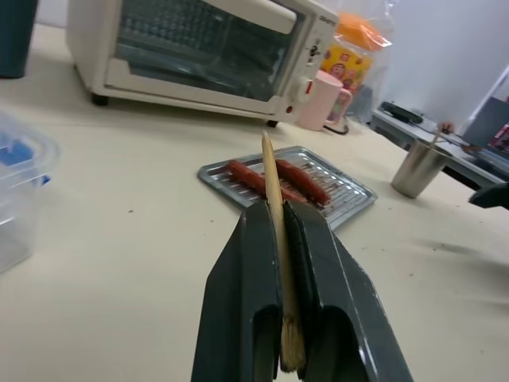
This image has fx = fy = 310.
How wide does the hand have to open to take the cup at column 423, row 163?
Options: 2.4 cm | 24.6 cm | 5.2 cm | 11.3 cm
5.2 cm
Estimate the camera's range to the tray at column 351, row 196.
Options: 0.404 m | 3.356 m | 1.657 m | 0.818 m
0.404 m
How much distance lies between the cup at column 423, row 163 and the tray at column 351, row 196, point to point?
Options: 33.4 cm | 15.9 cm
15.9 cm
